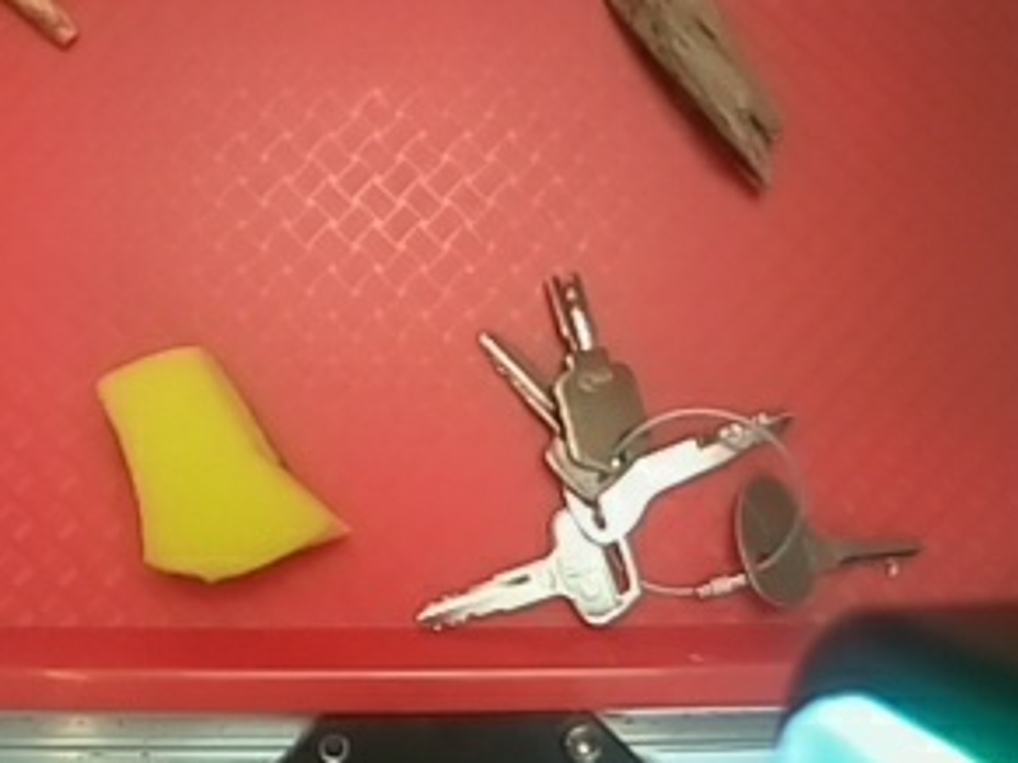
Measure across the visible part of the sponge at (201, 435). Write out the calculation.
Physical size ≈ 5.4 cm
Edge pixels: (167, 351), (256, 572)
Size in the image = sqrt((256 - 167)^2 + (572 - 351)^2) = 238 px
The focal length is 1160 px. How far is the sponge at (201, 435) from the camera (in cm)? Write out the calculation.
Distance from the camera = focal length * physical size / size in the image = 1160 * 5.4 / 238 = 26.3 cm
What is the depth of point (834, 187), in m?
0.300
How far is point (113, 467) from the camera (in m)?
0.289
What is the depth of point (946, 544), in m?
0.293
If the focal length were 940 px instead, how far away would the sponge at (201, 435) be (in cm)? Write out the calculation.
Distance from the camera = focal length * physical size / size in the image = 940 * 5.4 / 238 = 21.3 cm
